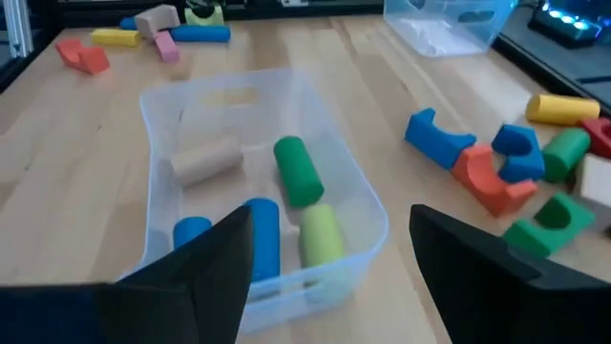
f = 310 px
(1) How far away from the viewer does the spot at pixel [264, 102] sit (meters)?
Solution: 0.297 meters
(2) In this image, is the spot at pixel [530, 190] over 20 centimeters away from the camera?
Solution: Yes
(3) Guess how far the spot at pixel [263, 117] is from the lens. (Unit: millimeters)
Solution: 308 millimeters
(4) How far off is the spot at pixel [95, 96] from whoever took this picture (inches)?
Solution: 15.4 inches
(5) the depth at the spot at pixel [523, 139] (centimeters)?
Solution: 30.2 centimeters
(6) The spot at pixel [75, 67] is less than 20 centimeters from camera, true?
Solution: No
